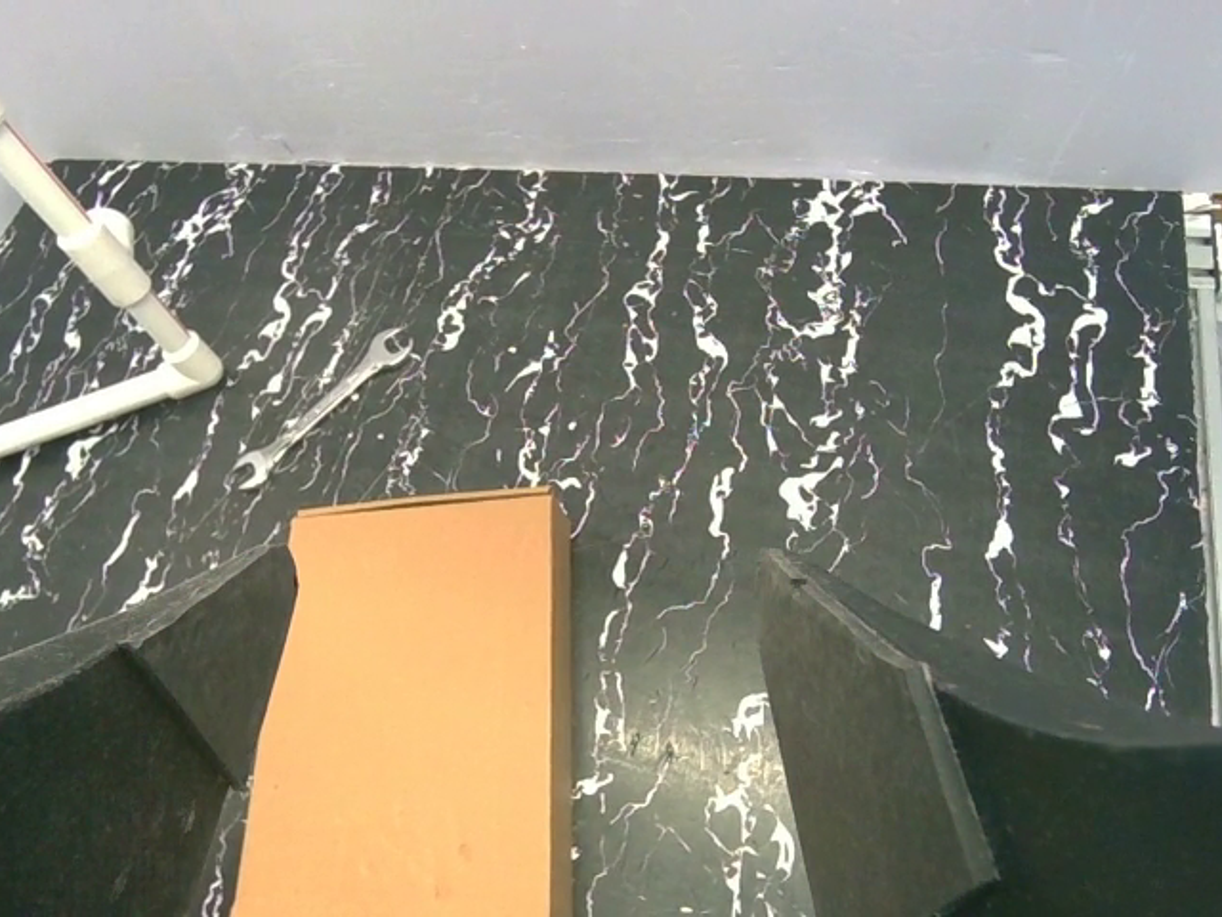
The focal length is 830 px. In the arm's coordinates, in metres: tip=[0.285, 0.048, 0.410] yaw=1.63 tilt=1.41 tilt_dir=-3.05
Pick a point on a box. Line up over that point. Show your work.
Box: pixel (409, 797)
Going straight down, the gripper lands at: (697, 829)
Gap right in the picture: about -0.155 m
Gap up in the picture: about 0.016 m
Picture right, in the arm's axes = (cos(yaw), sin(yaw)) = (cos(1.63), sin(1.63)) = (-0.059, 0.998)
Picture up, in the arm's axes = (-sin(yaw), cos(yaw)) = (-0.998, -0.059)
Move = gap right * picture right + gap up * picture up = -0.155 * (-0.059, 0.998) + 0.016 * (-0.998, -0.059) = (-0.007, -0.156) m
New position = tip + move = (0.285, 0.048) + (-0.007, -0.156) = (0.278, -0.108) m
Distance to move = sqrt((-0.007)^2 + (-0.156)^2) = 0.156 m
Lined up before moving (within 0.02 m)? 0.156 >= 0.02, so no
